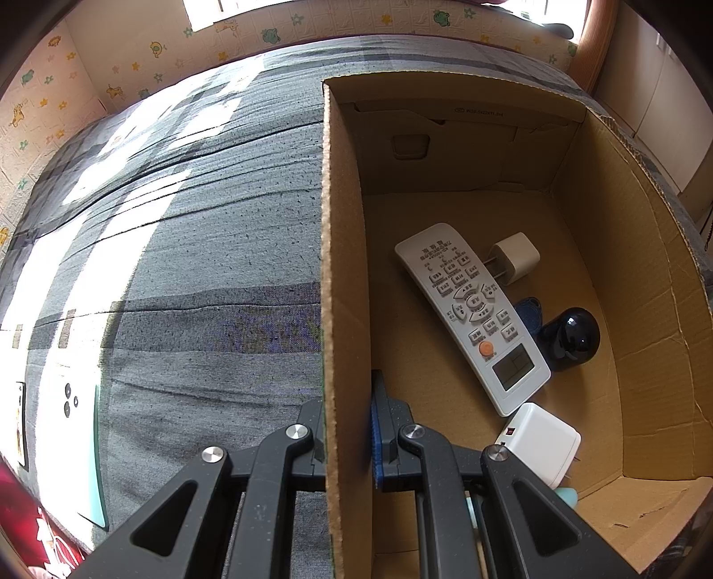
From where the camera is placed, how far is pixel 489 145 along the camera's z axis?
0.17 m

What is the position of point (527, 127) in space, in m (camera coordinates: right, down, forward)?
(0.140, -0.144, 0.149)

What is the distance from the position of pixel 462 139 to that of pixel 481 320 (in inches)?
5.50

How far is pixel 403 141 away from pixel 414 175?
0.04 metres

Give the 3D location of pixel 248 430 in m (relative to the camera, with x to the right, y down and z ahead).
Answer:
(-0.068, 0.080, 0.159)

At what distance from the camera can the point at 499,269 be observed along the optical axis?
175 mm

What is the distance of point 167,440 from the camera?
0.16 metres

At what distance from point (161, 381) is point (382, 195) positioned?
24.5 cm

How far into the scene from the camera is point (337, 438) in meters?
0.06

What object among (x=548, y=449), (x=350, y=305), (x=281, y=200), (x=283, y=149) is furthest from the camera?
(x=283, y=149)

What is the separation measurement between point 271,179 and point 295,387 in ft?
0.70

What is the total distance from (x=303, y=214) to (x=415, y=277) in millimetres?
121

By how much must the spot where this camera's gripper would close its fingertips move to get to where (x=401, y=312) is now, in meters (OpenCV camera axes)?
(0.034, -0.032, 0.054)

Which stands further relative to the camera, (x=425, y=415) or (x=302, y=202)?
(x=302, y=202)

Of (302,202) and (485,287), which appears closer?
(485,287)

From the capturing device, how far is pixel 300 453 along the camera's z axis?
2.96 inches

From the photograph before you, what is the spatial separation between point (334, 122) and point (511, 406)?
0.19 metres

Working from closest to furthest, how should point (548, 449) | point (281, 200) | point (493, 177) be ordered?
point (548, 449)
point (493, 177)
point (281, 200)

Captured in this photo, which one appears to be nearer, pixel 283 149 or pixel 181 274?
pixel 181 274

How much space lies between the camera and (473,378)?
162 mm

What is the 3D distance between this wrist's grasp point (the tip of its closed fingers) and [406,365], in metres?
0.05

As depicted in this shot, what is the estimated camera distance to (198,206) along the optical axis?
0.26 m

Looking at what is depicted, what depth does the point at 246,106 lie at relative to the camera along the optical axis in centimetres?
36.6

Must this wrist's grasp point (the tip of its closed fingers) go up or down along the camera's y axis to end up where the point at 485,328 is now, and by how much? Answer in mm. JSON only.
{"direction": "up", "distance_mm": 22}

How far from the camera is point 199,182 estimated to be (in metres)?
0.28

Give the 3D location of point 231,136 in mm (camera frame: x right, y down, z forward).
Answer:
(-181, -257, 325)

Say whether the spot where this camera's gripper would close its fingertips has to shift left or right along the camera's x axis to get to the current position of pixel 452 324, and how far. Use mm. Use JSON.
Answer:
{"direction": "right", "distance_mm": 61}
